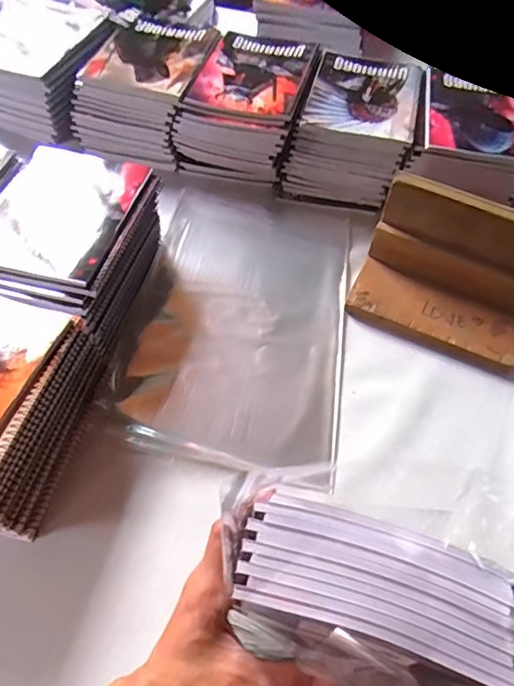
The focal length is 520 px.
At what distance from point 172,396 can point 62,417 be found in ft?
0.372

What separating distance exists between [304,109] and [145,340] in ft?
1.272

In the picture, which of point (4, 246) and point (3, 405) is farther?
point (4, 246)

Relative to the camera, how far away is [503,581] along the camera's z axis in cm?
28.4

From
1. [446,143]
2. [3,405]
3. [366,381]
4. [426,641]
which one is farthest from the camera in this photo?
[446,143]

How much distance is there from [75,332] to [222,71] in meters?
0.460

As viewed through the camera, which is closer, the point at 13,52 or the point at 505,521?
the point at 505,521

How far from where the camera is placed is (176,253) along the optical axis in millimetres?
690

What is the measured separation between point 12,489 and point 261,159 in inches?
20.39

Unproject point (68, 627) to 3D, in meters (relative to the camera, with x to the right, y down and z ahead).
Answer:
(-0.159, 0.240, 0.441)

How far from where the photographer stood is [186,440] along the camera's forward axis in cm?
53.3

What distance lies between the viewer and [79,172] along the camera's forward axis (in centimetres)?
71.4

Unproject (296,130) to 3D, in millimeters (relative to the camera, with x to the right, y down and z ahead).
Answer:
(53, -287, 704)

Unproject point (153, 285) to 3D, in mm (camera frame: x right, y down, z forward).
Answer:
(-134, -75, 680)

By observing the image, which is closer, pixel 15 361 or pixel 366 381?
pixel 15 361

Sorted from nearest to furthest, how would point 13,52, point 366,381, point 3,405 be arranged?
point 3,405
point 366,381
point 13,52

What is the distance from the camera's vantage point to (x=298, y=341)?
2.019 ft

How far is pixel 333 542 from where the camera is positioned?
0.984ft

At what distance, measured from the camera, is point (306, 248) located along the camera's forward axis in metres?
0.715

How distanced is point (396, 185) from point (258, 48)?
0.344m

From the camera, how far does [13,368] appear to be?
18.17 inches

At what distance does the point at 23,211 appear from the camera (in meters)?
0.675

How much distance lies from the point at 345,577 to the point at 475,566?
72mm
